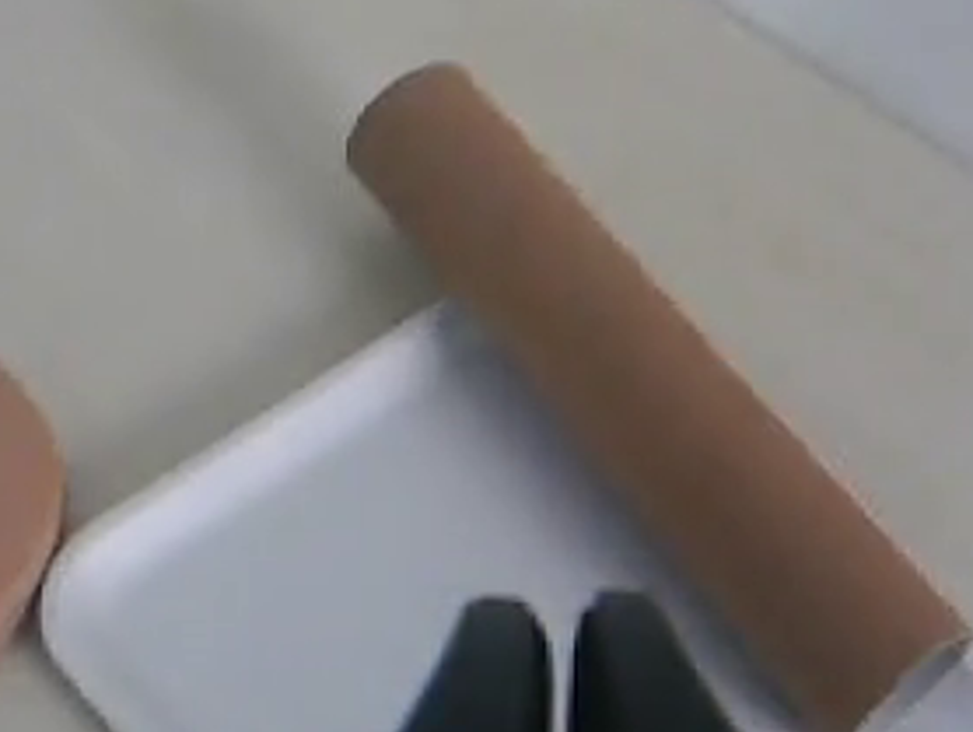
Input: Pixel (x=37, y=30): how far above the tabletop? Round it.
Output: 0 centimeters
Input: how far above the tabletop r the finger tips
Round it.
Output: 31 centimeters
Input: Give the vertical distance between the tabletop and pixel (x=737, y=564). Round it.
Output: 4 centimeters
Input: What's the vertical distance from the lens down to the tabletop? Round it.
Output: 42 centimeters
